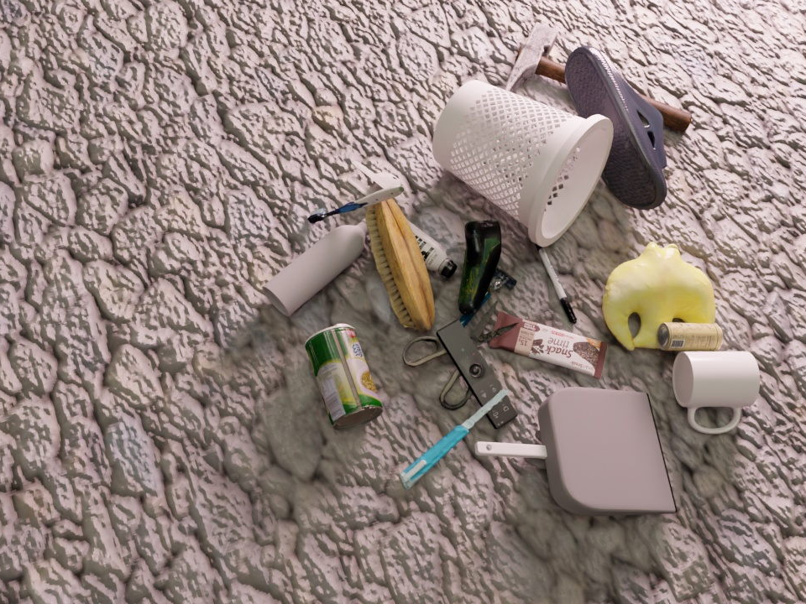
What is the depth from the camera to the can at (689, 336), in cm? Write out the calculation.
Edge pixels: (656, 336), (722, 336)
Real size parallel to the image plane: about 8.9 cm
Size in the image = 722 - 656 = 66 px
Focal length: about 770 px
Depth = focal length * real size / size in the image = 770 * 8.9 / 66 = 103.8 cm
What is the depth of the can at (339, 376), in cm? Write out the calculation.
Edge pixels: (326, 328), (360, 424)
Real size parallel to the image plane: about 12.9 cm
Size in the image = sqrt((360 - 326)^2 + (424 - 328)^2) = 102 px
Depth = focal length * real size / size in the image = 770 * 12.9 / 102 = 97.4 cm
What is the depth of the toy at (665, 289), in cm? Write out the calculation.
Edge pixels: (601, 300), (715, 300)
Real size parallel to the image plane: about 15.9 cm
Size in the image = 715 - 601 = 114 px
Depth = focal length * real size / size in the image = 770 * 15.9 / 114 = 107.4 cm
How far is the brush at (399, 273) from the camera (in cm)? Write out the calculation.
Edge pixels: (381, 201), (423, 332)
Real size parallel to the image plane: about 18.6 cm
Size in the image = sqrt((423 - 381)^2 + (332 - 201)^2) = 138 px
Depth = focal length * real size / size in the image = 770 * 18.6 / 138 = 103.8 cm
